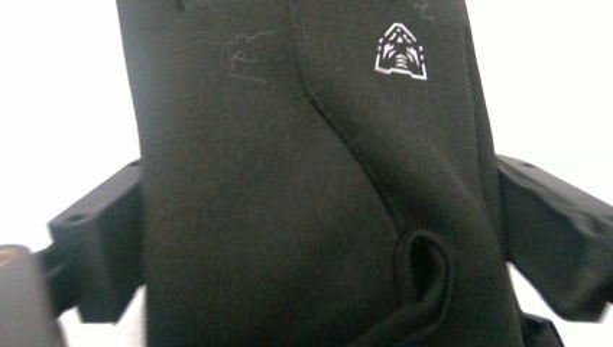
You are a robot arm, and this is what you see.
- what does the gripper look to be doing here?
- holding or handling a dark item
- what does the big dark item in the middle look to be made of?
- fabric
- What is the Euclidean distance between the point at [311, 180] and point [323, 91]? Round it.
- 0.02 m
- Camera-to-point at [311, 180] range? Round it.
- 0.06 m
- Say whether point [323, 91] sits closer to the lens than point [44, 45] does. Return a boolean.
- true
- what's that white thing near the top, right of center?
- a small printed logo
